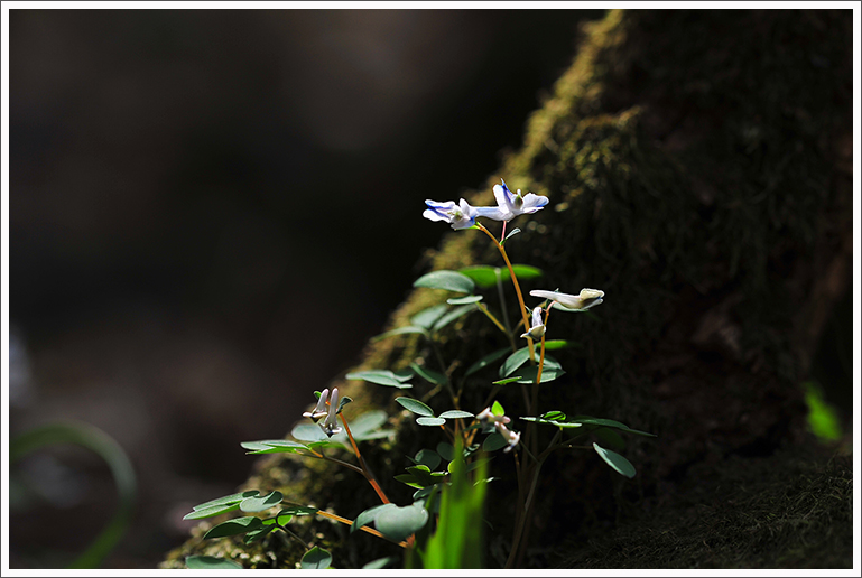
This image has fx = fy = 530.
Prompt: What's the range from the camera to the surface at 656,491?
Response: Roughly 0.184 m from the viewpoint.

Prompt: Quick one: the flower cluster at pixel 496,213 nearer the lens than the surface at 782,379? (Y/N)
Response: Y

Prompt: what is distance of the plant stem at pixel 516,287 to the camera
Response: 0.139 m, roughly.

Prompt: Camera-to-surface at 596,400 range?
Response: 0.191 m or so.

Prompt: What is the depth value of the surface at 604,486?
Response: 0.188 m.

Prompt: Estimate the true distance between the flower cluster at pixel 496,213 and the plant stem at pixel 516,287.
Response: It's about 0.020 m.

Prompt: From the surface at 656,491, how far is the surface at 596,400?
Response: Around 0.036 m.

